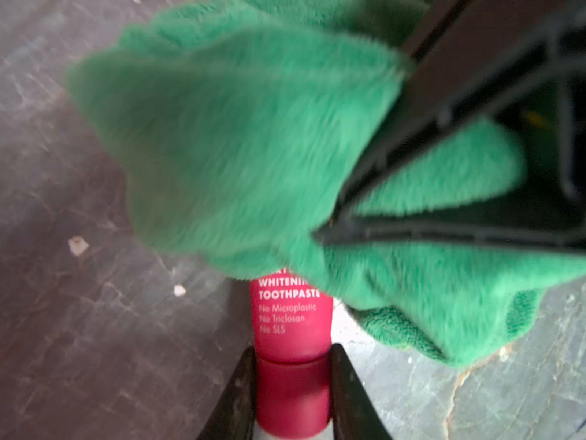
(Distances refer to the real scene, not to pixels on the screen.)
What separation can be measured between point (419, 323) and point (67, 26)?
0.585ft

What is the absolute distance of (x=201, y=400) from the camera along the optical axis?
0.10m

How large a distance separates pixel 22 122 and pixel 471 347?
18.5 centimetres

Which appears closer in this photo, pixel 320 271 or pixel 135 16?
pixel 320 271

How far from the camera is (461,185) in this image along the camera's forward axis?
64mm

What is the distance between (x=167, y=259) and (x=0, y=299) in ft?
0.21

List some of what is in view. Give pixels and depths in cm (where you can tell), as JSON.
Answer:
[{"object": "cloth", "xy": [247, 152]}, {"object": "toothpaste tube", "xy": [291, 312], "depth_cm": 8.3}]

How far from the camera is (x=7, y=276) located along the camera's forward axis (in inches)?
3.81

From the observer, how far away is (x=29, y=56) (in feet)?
0.34

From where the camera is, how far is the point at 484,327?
0.248 feet

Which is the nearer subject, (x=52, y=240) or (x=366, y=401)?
(x=366, y=401)

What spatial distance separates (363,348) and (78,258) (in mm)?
128

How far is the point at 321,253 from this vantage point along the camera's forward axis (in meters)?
0.08

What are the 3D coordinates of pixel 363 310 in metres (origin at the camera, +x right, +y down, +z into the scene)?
(0.026, 0.031, 0.091)

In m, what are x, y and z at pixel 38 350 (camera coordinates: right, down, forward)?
(-0.100, 0.048, 0.097)

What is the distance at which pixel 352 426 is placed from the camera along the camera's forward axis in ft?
0.19

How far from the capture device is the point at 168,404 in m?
0.10
